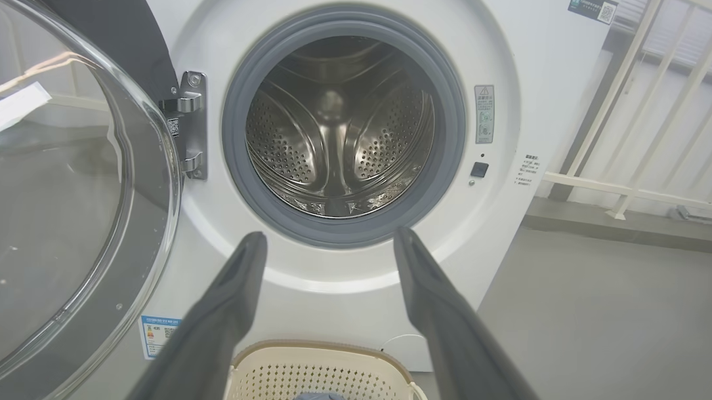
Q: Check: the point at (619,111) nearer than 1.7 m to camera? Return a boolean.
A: True
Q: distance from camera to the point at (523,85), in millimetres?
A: 398 mm.
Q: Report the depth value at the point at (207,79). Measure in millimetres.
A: 352 mm.
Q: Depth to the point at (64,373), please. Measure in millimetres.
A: 266 mm.
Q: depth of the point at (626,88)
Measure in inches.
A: 47.5 in.
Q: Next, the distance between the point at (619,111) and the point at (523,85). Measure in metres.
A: 1.206 m.
